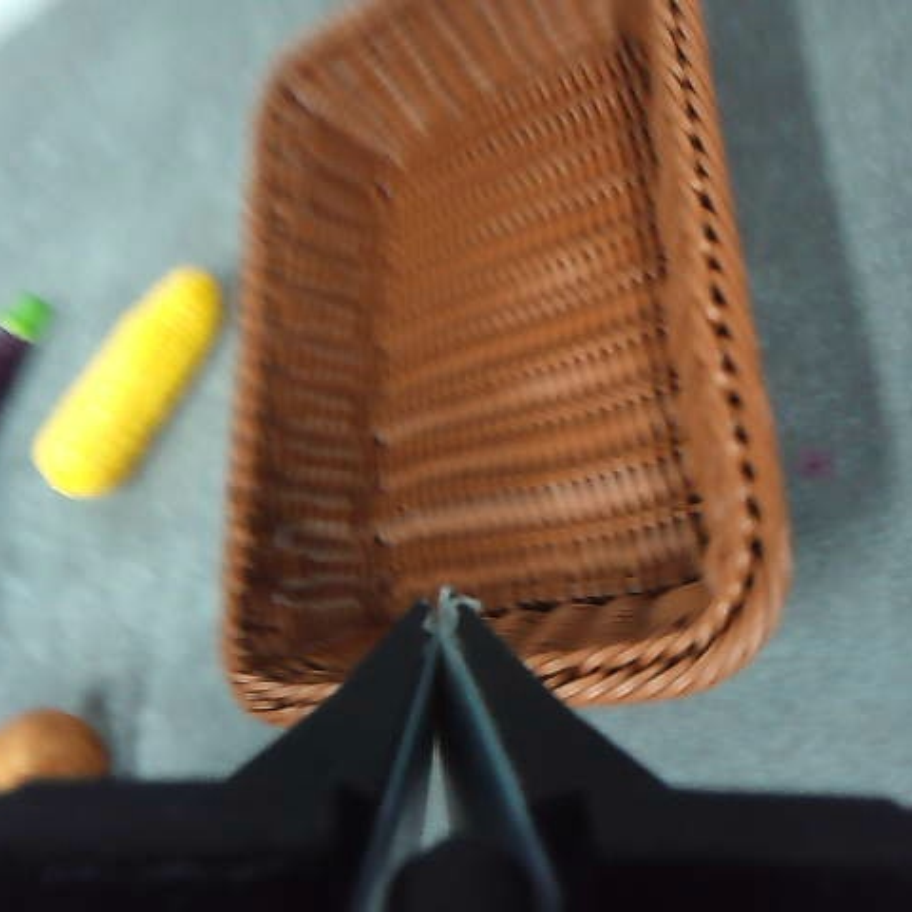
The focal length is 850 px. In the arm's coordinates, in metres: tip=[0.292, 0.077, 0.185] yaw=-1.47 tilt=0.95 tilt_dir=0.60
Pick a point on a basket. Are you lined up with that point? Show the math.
Basket: at (504, 403)
Going straight down, the gripper lands at: (773, 760)
Error right in the picture ~ -0.072 m
Error up in the picture ~ 0.128 m
Picture right, in the arm's axes = (cos(yaw), sin(yaw)) = (cos(-1.47), sin(-1.47)) = (0.101, -0.995)
Picture up, in the arm's axes = (-sin(yaw), cos(yaw)) = (0.995, 0.101)
Move = error right * picture right + error up * picture up = -0.072 * (0.101, -0.995) + 0.128 * (0.995, 0.101) = (0.120, 0.085) m
Target = tip + move = (0.292, 0.077) + (0.120, 0.085) = (0.412, 0.162) m
Length of the move = sqrt(0.120**2 + 0.085**2) = 0.147 m
Lined up (within 0.02 m)? 0.147 >= 0.02, so no
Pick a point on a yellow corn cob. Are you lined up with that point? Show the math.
Yellow corn cob: at (103, 422)
Going straight down, the gripper lands at: (773, 760)
Error right in the picture ~ -0.293 m
Error up in the picture ~ 0.168 m
Picture right, in the arm's axes = (cos(yaw), sin(yaw)) = (cos(-1.47), sin(-1.47)) = (0.101, -0.995)
Picture up, in the arm's axes = (-sin(yaw), cos(yaw)) = (0.995, 0.101)
Move = error right * picture right + error up * picture up = -0.293 * (0.101, -0.995) + 0.168 * (0.995, 0.101) = (0.138, 0.309) m
Target = tip + move = (0.292, 0.077) + (0.138, 0.309) = (0.430, 0.386) m
Length of the move = sqrt(0.138**2 + 0.309**2) = 0.338 m
Lined up (within 0.02 m)? 0.338 >= 0.02, so no
